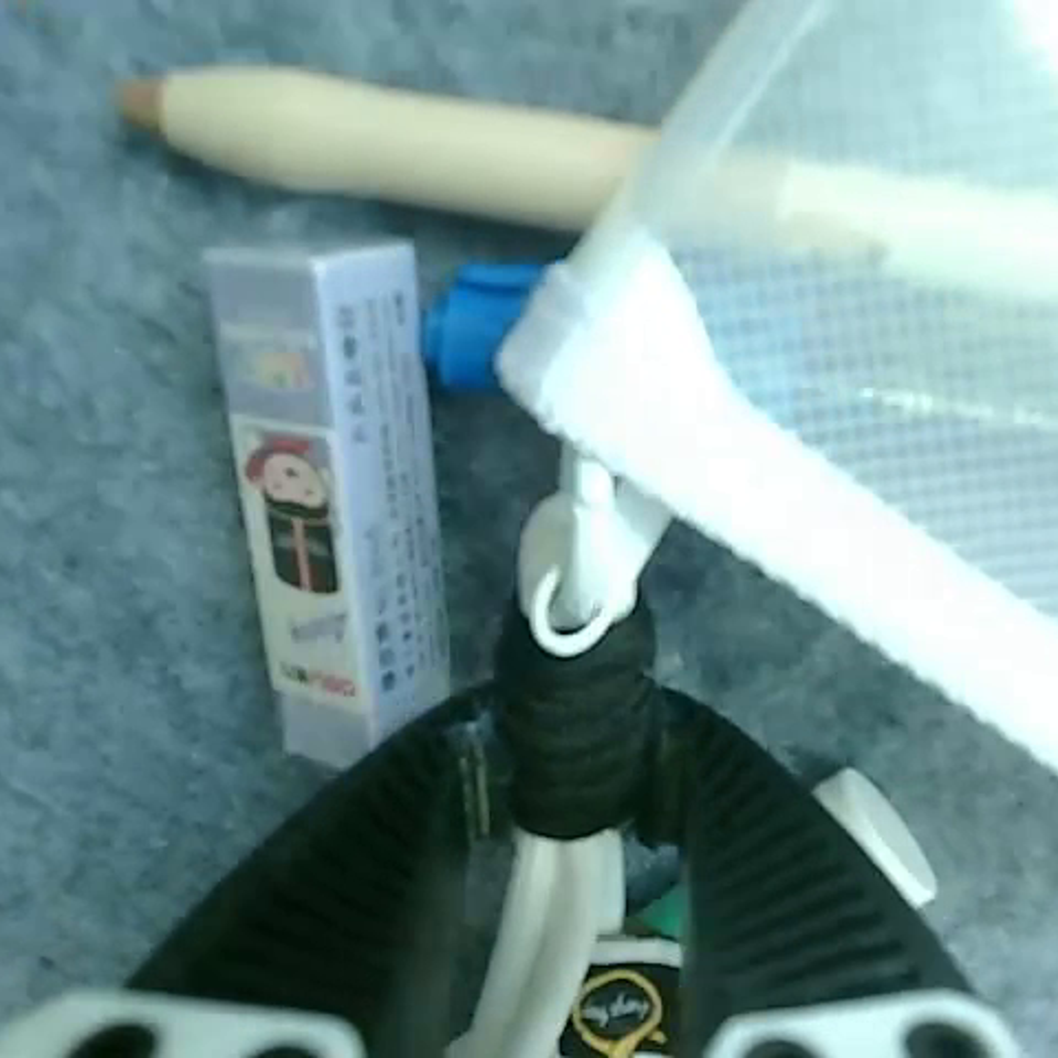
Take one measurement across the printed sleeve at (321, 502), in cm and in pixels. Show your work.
Actual size ≈ 2.1 cm
Opposite edges: (244, 510), (434, 491)
Size in pixels = √((434 - 244)² + (510 - 491)²) = 191 px
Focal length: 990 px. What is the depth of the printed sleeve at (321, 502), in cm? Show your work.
Depth = focal length × actual size / size in pixels = 990 × 2.1 / 191 = 10.9 cm
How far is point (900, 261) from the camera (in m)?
0.104
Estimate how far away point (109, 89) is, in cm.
10.5
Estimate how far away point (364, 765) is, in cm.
10.6
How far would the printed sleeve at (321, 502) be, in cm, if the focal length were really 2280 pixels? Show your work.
Depth = focal length × actual size / size in pixels = 2280 × 2.1 / 191 = 25.1 cm
